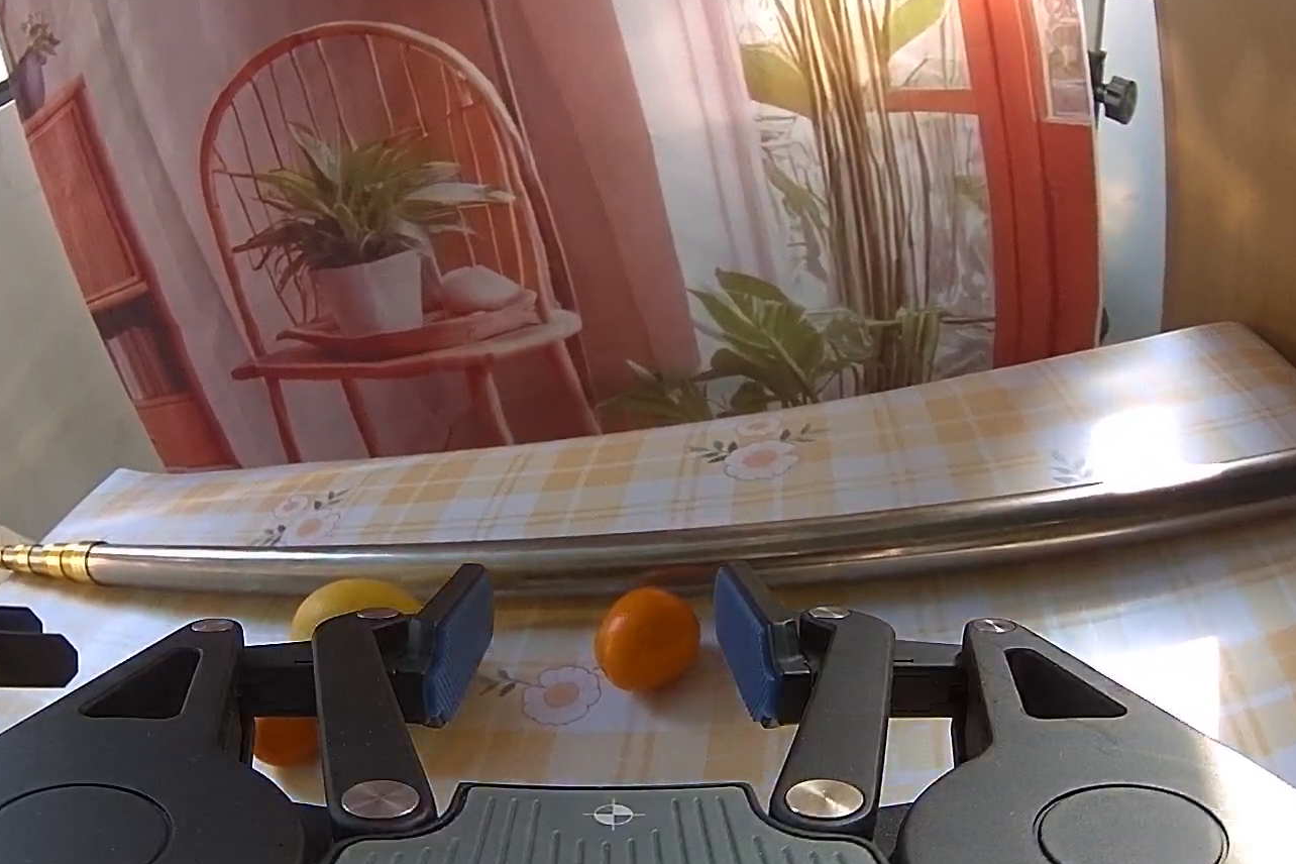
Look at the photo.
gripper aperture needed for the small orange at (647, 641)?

I'd say 4.0 cm.

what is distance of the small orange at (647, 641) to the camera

Somewhere near 25.9 cm.

